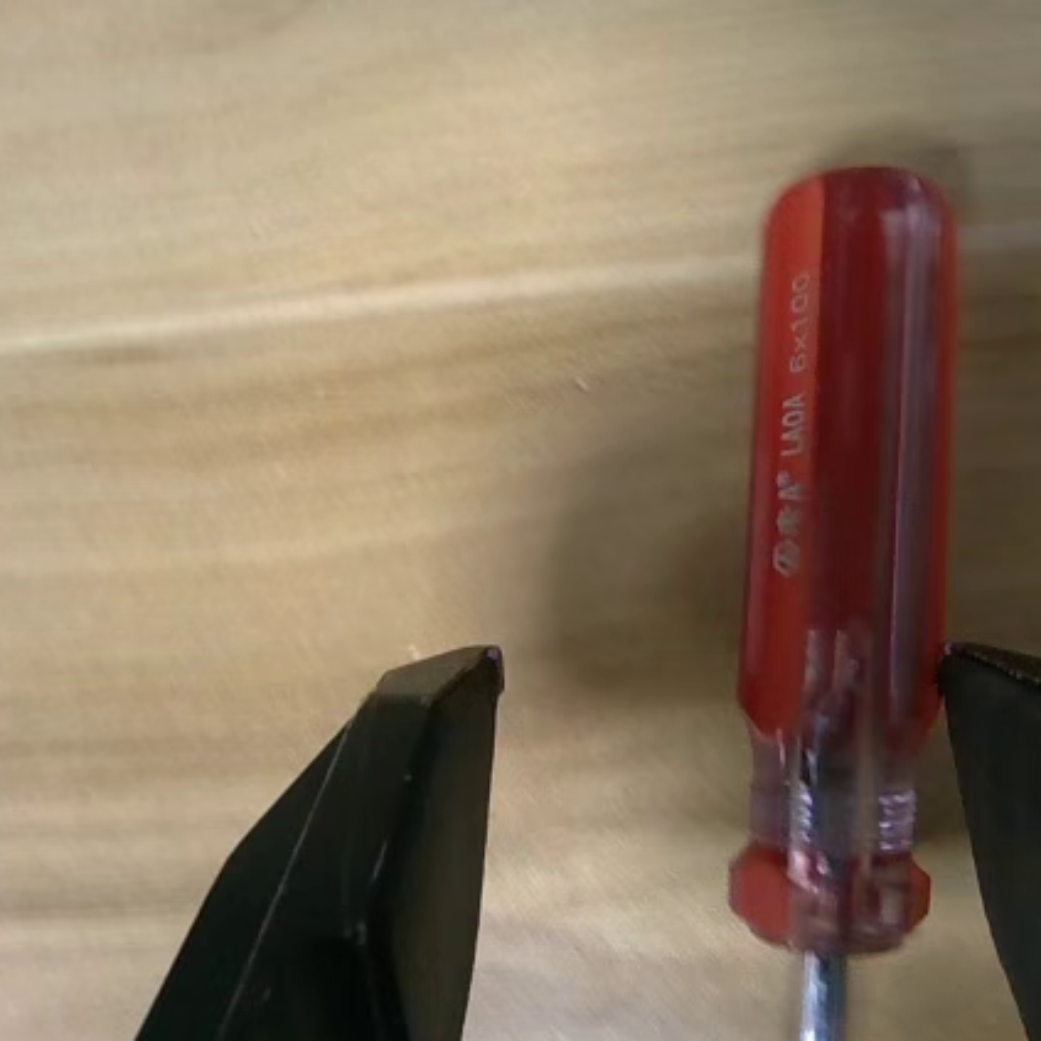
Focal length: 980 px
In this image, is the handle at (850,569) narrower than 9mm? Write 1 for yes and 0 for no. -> 0
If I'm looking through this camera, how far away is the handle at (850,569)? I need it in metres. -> The z-distance from the camera to the handle at (850,569) is 0.104m.
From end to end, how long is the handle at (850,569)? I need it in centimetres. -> Lengthwise, the handle at (850,569) comes in at around 8.5cm.
